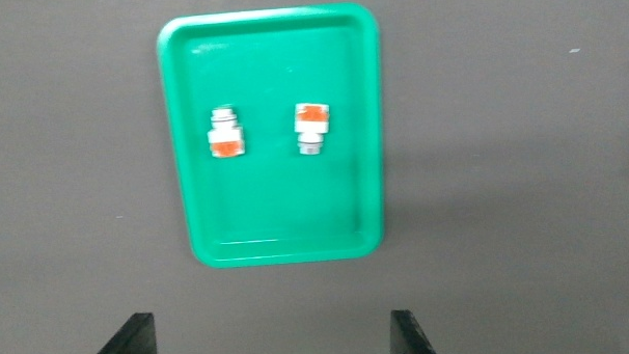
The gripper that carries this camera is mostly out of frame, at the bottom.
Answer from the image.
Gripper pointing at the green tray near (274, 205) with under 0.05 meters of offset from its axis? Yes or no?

yes

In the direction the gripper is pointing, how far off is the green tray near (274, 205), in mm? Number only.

407

